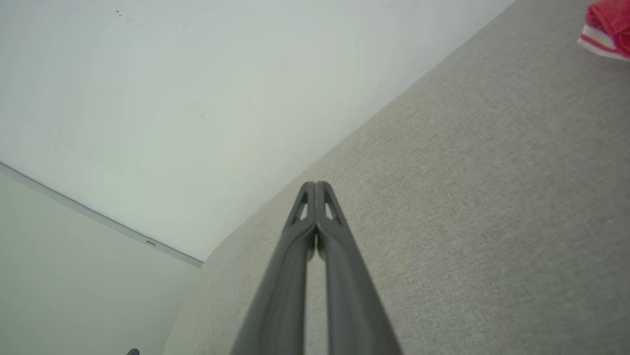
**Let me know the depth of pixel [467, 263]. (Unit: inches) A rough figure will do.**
7

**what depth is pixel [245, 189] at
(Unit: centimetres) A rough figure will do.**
79

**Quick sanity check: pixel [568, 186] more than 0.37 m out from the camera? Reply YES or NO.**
NO

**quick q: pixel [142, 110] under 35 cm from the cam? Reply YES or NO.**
NO

